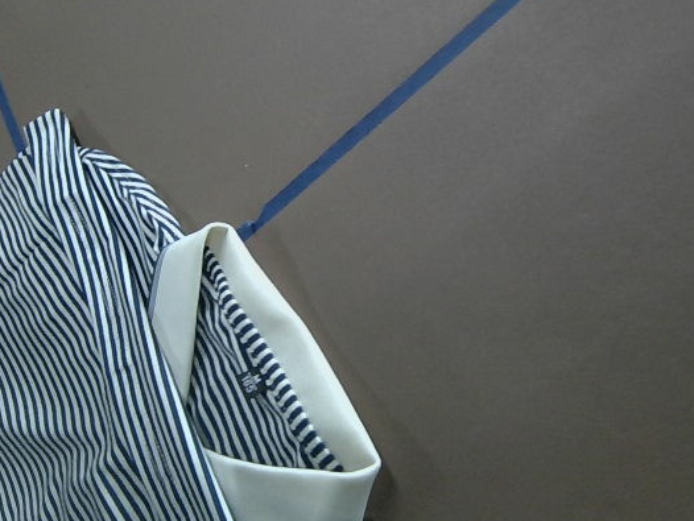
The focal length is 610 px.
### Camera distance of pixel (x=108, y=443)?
~34.9 cm

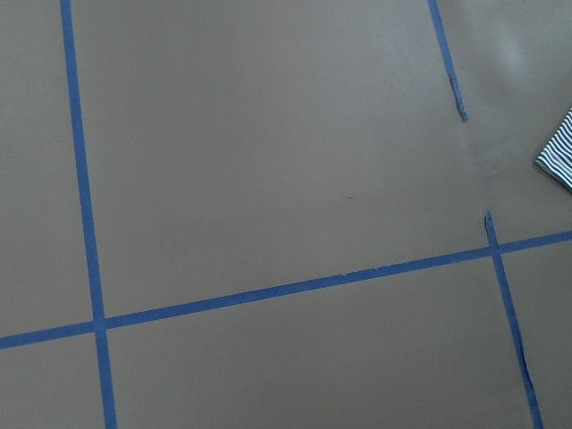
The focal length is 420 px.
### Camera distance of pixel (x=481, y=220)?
~44.5 cm

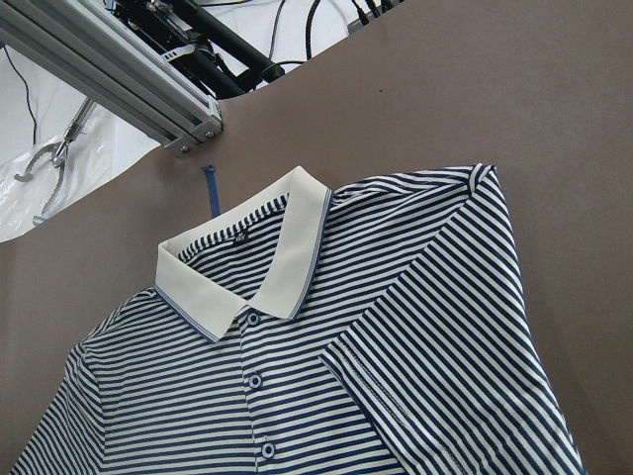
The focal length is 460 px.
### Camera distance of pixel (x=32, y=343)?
~50.4 cm

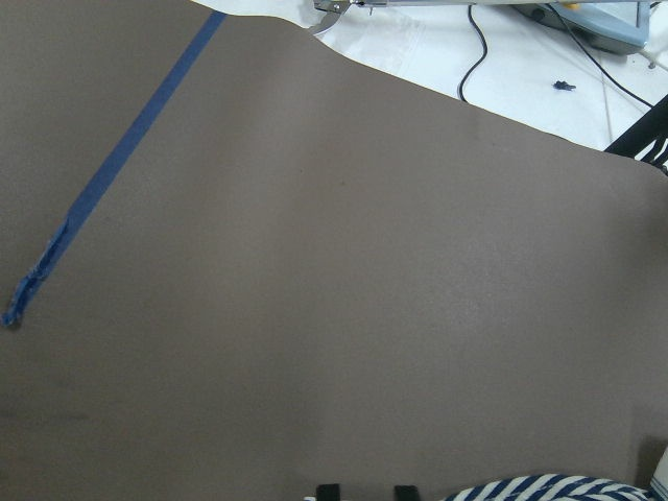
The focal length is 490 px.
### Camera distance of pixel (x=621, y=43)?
~65.1 cm

